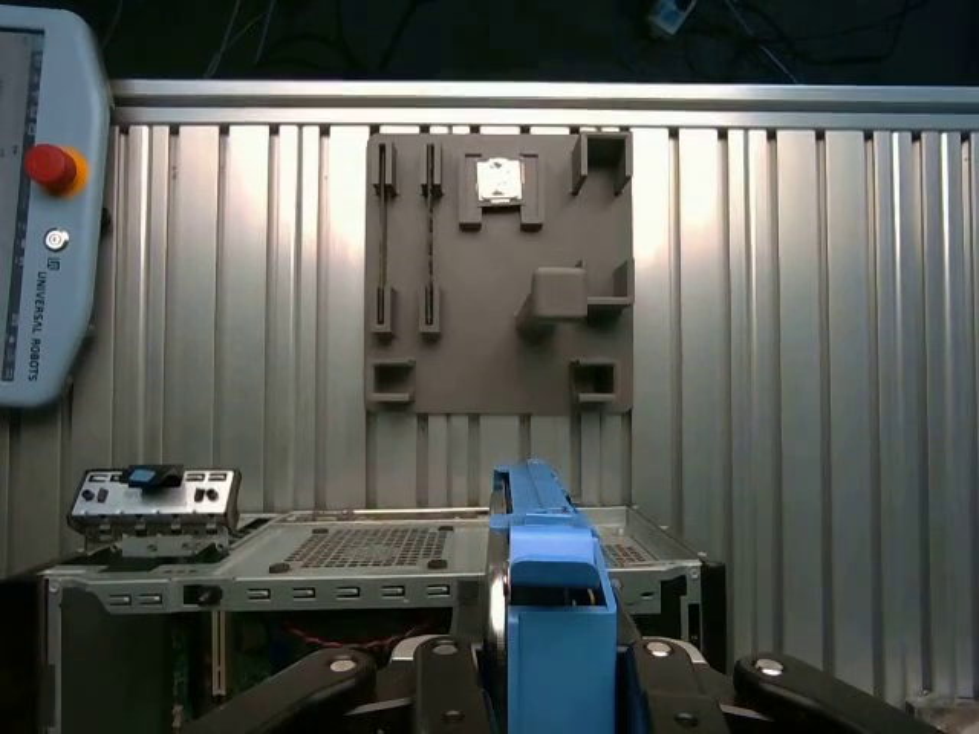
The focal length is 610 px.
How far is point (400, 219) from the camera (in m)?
0.470
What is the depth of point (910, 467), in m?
0.477
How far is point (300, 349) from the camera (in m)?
0.472
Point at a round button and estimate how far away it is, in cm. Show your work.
Location: (49, 164)
Endpoints: (37, 181), (66, 152)
Size in pixels = √((66 - 37)² + (181 - 152)²) = 41 px
Actual size ≈ 2.9 cm
Depth = focal length × actual size / size in pixels = 610 × 2.9 / 41 = 43.1 cm
